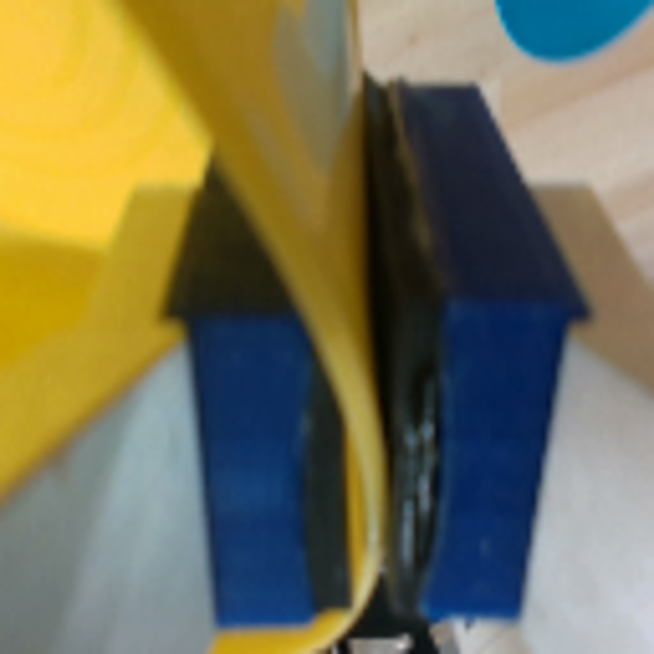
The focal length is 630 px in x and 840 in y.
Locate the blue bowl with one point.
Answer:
(574,22)

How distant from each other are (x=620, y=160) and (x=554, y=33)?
0.117 m

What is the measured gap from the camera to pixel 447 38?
14.00 inches

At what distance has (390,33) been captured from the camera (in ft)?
1.132

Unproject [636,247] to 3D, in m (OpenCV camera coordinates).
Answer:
(0.244, -0.046, 0.504)

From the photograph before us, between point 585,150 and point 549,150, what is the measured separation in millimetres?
28

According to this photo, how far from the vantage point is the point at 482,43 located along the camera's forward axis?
14.30 inches

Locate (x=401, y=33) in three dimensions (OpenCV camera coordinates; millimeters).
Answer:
(40, -120, 347)

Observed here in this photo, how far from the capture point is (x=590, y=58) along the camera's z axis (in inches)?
15.30

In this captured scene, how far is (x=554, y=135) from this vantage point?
1.368 ft

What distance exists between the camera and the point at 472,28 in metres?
0.356

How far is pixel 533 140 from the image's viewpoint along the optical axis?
16.33 inches

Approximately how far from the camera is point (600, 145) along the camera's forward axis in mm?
433
